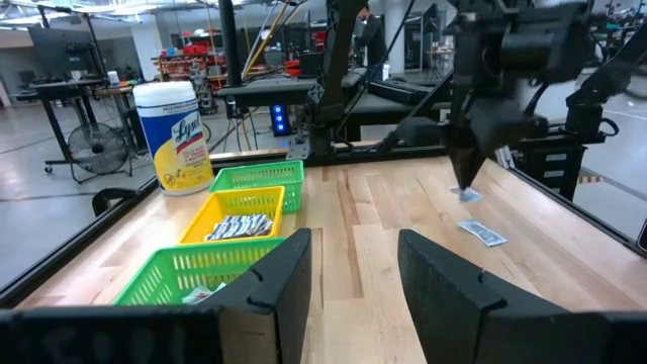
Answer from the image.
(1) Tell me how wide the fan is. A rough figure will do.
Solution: 56cm
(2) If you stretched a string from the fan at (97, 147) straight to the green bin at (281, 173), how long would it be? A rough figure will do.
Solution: 355cm
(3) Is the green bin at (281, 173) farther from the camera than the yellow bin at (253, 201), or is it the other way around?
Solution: the green bin
